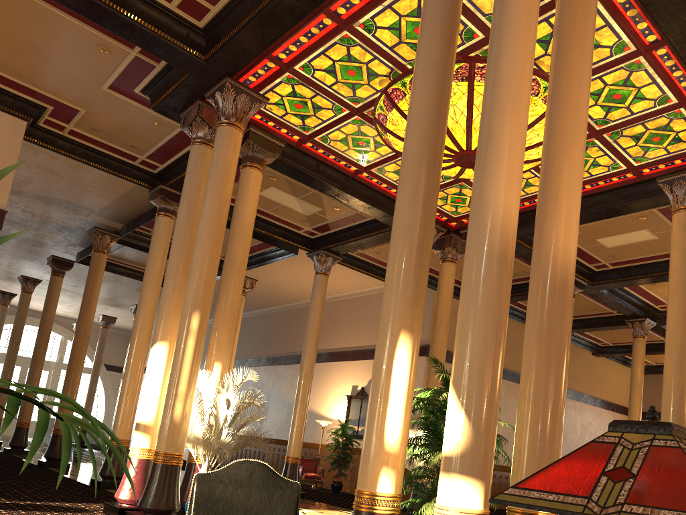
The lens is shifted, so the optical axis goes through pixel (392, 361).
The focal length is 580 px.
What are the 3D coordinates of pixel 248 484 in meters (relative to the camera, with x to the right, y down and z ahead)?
(-0.72, 0.64, 3.01)

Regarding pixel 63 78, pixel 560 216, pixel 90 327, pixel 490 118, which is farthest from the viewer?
pixel 90 327

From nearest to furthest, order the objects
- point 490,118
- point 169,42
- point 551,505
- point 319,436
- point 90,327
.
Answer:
point 551,505 < point 490,118 < point 169,42 < point 90,327 < point 319,436

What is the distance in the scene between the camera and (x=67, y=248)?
709 inches

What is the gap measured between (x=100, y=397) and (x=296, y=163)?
86.5ft

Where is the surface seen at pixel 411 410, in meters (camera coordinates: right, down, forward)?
(0.18, 0.39, 4.55)

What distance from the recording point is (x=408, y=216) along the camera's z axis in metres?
4.67

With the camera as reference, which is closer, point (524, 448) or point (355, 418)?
point (524, 448)

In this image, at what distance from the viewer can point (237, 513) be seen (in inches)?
116

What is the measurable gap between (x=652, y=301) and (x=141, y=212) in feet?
44.6

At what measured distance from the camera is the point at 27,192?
13.8 meters

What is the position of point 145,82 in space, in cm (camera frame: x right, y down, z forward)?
(-365, -411, 860)

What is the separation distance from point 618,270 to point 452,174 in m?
6.36

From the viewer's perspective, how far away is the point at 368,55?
7.46m

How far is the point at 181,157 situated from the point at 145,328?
3268 mm

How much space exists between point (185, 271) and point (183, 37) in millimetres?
2971

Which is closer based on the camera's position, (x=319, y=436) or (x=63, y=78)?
(x=63, y=78)

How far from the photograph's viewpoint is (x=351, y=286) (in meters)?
18.5

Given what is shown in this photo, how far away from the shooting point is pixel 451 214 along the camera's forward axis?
1191 cm

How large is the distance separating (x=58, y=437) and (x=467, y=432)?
13.1 meters

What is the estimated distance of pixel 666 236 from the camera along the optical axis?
1179 centimetres

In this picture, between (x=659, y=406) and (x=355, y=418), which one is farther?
(x=659, y=406)

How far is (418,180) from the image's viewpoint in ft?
15.5
